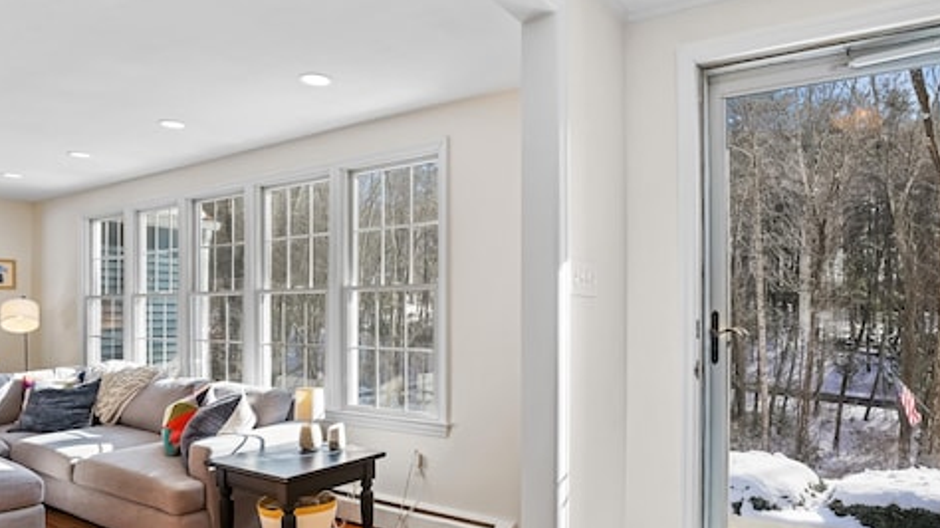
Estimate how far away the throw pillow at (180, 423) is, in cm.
372.3
